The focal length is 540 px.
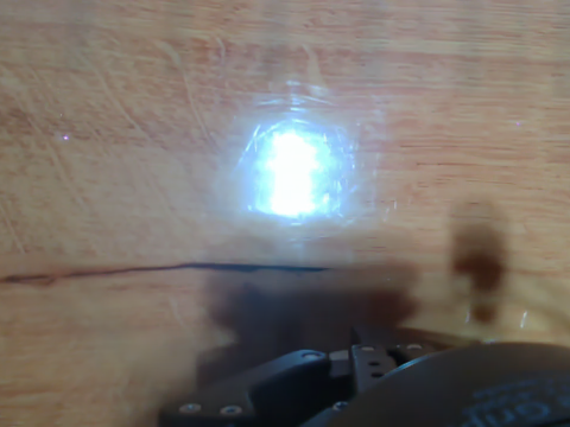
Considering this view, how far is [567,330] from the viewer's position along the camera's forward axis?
25.3cm

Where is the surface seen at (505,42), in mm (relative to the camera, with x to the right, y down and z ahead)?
(103, -80, 254)

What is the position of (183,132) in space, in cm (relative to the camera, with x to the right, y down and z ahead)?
(-4.7, -3.8, 24.8)

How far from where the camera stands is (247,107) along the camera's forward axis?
0.818 feet

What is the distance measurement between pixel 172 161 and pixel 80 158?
0.139ft

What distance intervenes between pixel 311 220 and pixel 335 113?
0.051 metres

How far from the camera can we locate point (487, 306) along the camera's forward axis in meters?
0.251

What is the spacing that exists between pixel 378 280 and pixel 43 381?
0.524 ft

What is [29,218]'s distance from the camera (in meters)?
0.245

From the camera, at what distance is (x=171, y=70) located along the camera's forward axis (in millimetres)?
249

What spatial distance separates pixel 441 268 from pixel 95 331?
16.2cm

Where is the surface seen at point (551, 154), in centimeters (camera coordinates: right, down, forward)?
(12.5, -2.7, 25.4)

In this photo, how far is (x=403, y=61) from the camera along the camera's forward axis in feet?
0.828

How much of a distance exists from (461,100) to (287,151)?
0.084 meters

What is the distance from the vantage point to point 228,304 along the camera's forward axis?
247 mm

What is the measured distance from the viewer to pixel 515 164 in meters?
0.253

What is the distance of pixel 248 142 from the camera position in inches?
9.81
